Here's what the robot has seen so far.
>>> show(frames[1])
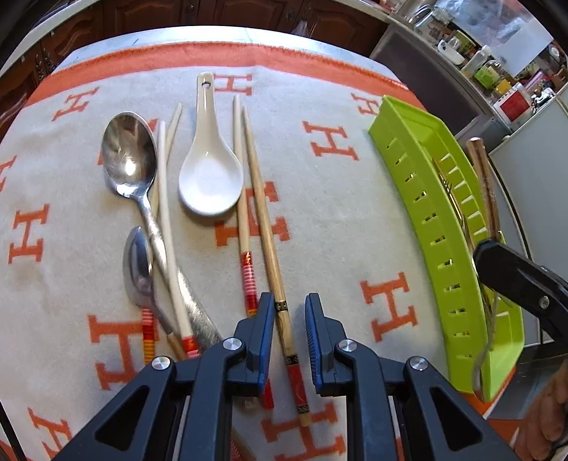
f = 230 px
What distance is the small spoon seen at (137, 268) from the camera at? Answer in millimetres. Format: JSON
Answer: {"estimate_mm": 104}
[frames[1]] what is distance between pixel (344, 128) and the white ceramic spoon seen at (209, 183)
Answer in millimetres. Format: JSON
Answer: {"estimate_mm": 150}
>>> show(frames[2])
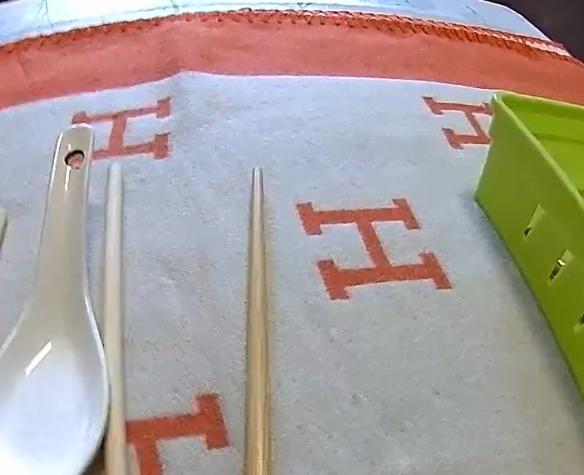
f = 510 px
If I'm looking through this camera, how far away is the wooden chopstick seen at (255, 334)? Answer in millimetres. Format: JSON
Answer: {"estimate_mm": 144}
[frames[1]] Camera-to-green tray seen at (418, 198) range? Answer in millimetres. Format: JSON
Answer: {"estimate_mm": 177}
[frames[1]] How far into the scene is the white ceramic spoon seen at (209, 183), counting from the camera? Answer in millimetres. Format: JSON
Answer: {"estimate_mm": 140}
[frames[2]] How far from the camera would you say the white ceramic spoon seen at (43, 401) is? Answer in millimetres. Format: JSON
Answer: {"estimate_mm": 123}
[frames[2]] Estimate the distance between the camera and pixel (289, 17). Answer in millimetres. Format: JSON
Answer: {"estimate_mm": 312}
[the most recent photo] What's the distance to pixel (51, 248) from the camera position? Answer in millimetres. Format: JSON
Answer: {"estimate_mm": 155}
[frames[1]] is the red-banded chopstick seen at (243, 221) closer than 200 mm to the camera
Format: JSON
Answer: {"estimate": true}
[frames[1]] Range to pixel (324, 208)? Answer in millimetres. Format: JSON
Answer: {"estimate_mm": 164}
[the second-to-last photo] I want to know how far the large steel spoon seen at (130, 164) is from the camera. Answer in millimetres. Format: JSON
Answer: {"estimate_mm": 120}
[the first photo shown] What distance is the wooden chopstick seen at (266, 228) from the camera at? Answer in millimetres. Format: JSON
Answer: {"estimate_mm": 141}
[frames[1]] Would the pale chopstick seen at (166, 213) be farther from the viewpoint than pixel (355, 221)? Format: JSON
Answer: {"estimate": false}
